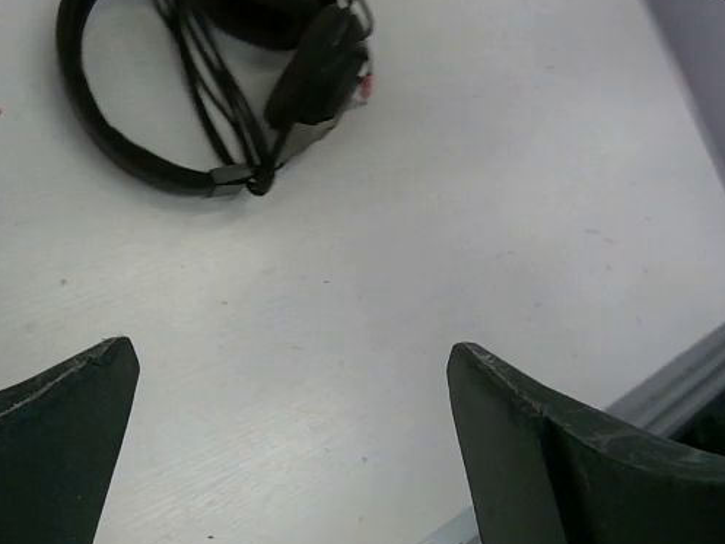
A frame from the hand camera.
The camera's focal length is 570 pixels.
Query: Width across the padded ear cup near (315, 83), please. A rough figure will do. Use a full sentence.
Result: The real width of the padded ear cup near (315, 83) is roughly 4 centimetres.
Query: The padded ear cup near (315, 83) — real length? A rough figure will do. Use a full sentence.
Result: At full length, the padded ear cup near (315, 83) measures close to 7 centimetres.
